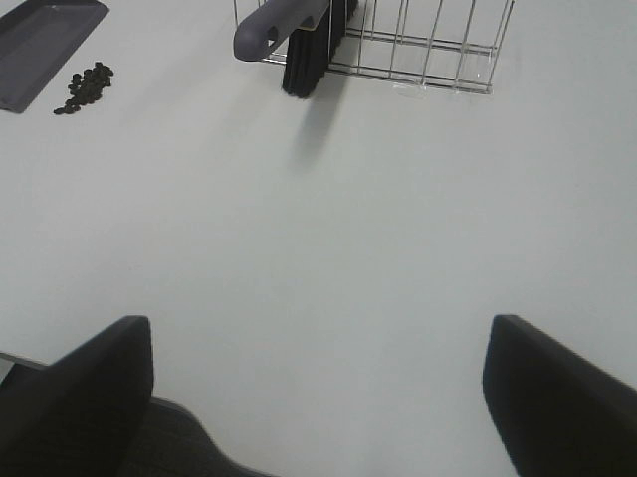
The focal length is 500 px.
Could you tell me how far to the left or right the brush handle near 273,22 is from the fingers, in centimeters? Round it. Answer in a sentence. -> The sideways correction needed to align the end effector with the brush handle near 273,22 is 3 centimeters to the left.
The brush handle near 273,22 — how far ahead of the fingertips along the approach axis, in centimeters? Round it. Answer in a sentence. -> The remaining forward travel before the fingers are even with the brush handle near 273,22 is 32 centimeters.
